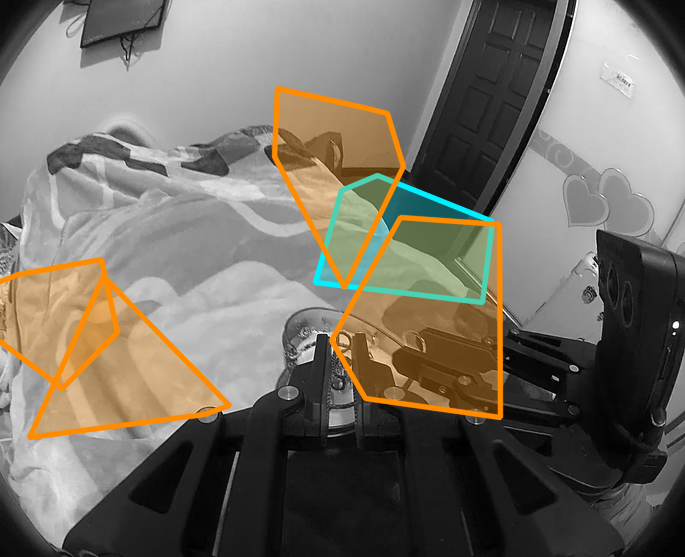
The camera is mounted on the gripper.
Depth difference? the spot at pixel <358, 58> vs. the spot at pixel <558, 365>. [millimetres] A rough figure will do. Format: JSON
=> {"value_mm": 1070}
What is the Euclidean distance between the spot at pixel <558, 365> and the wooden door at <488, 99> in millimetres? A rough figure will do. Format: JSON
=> {"value_mm": 1933}
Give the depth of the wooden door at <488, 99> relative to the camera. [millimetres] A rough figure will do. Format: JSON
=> {"value_mm": 1289}
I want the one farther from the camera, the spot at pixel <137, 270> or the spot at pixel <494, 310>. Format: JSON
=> {"value": "spot at pixel <494, 310>"}
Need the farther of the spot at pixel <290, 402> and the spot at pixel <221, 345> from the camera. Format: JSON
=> {"value": "spot at pixel <221, 345>"}
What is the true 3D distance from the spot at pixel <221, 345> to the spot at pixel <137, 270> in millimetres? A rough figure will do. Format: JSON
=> {"value_mm": 116}
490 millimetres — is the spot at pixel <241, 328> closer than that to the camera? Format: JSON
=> {"value": true}
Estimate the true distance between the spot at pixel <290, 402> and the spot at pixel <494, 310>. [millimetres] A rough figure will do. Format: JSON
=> {"value_mm": 315}
